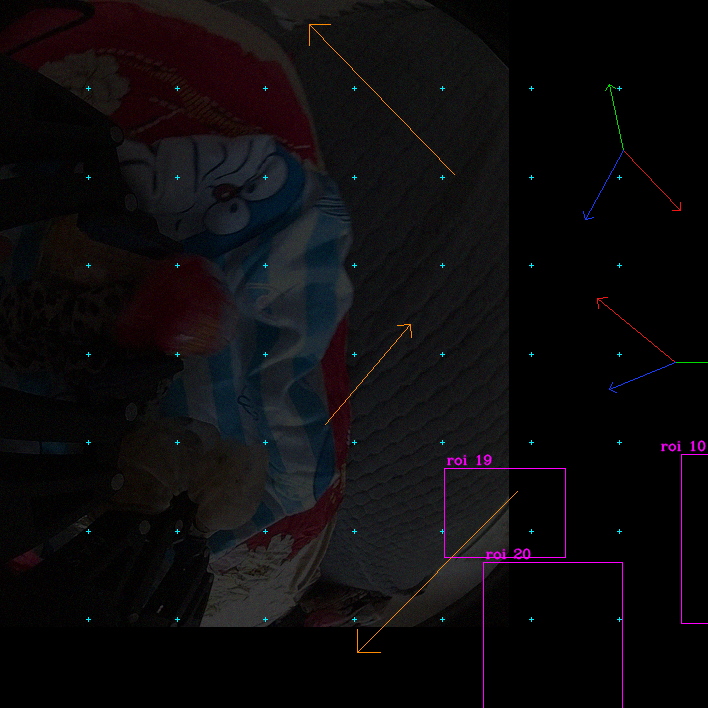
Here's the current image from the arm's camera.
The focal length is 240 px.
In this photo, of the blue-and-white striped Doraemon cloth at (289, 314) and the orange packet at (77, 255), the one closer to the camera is the orange packet.
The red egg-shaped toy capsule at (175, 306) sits 9.6 cm from the camera.
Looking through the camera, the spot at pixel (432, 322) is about 29.1 cm away.
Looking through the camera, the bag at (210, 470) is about 9.0 cm away.
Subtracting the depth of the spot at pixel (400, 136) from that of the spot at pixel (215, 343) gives -13.2 cm.
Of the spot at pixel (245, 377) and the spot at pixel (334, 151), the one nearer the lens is the spot at pixel (245, 377).
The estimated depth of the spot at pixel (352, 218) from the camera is 34.4 cm.
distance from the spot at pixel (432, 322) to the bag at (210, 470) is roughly 37.4 cm
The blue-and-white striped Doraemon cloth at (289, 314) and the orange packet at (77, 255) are 12.9 cm apart.
